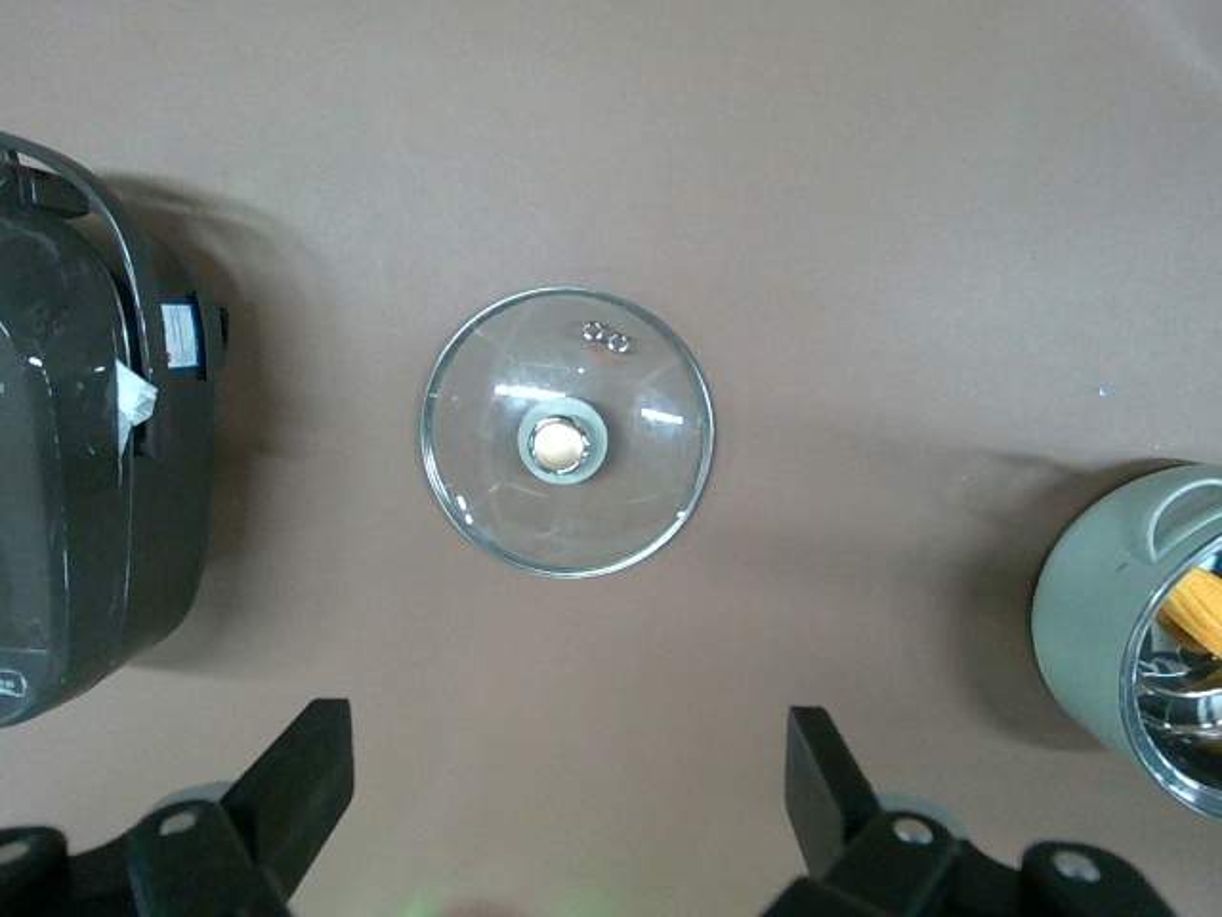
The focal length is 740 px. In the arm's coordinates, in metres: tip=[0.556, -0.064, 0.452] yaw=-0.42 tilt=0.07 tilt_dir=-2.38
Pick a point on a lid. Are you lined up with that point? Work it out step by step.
Lid: at (568, 432)
Spot straight below the gripper: (619, 457)
Error right in the image ≈ -0.037 m
Error up in the image ≈ 0.027 m
Image right, in the arm's axes = (cos(yaw), sin(yaw)) = (cos(-0.42), sin(-0.42)) = (0.913, -0.408)
Image up, in the arm's axes = (-sin(yaw), cos(yaw)) = (0.408, 0.913)
Move = error right × image right + error up × image up = -0.037 × (0.913, -0.408) + 0.027 × (0.408, 0.913) = (-0.023, 0.040) m
Target = tip + move = (0.556, -0.064) + (-0.023, 0.040) = (0.533, -0.024) m
Distance to move = √((-0.023)² + 0.040²) = 0.046 m
Lined up (within 0.02 m)? 0.046 ≥ 0.02, so no
